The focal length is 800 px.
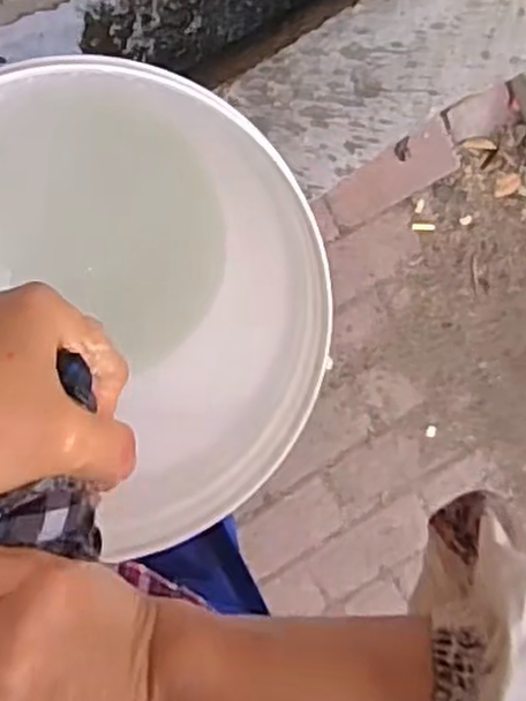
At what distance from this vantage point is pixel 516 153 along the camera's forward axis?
119.0cm

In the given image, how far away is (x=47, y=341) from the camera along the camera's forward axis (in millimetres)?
269

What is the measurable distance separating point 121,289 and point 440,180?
702 millimetres

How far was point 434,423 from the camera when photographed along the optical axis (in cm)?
133.0

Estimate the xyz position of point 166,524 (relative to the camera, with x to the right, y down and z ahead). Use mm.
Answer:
(-54, 87, 457)

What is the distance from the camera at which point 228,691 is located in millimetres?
264

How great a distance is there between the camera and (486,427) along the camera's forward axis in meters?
1.350

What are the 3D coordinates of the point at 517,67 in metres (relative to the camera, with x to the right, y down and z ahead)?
(0.221, -0.248, 0.685)

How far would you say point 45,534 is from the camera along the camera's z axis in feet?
0.859

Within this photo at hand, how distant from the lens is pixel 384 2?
64.0 centimetres

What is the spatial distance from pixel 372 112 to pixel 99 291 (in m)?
0.276

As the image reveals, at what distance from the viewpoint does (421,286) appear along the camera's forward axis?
1.242 metres

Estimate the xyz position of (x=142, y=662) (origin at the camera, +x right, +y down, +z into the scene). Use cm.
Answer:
(-3.7, 8.8, 26.2)

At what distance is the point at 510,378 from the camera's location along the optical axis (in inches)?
52.41

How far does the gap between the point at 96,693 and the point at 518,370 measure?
116.7 cm

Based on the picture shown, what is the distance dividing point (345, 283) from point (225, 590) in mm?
485

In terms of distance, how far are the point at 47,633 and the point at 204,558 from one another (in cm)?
68.0
